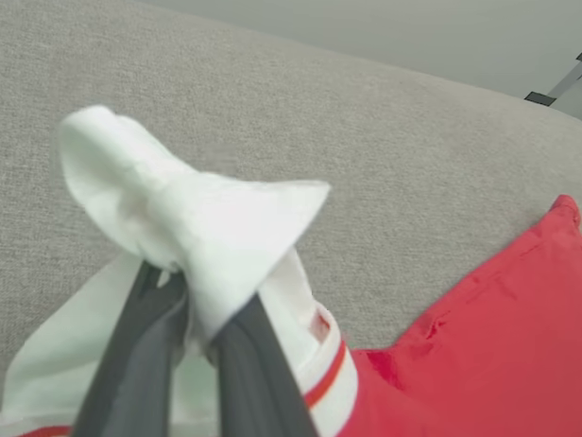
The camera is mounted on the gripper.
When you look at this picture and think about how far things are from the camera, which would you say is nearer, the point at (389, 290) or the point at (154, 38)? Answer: The point at (389, 290).
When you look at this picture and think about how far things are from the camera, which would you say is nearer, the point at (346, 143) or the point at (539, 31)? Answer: The point at (346, 143).
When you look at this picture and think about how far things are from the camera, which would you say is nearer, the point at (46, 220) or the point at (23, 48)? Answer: The point at (46, 220).
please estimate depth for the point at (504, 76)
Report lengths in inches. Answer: Around 33.5 inches.
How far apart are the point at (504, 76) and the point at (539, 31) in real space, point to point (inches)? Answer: Around 3.2 inches.
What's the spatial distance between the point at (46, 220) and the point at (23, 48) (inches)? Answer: Around 5.0 inches.
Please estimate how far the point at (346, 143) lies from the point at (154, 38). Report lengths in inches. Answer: Around 5.9 inches.
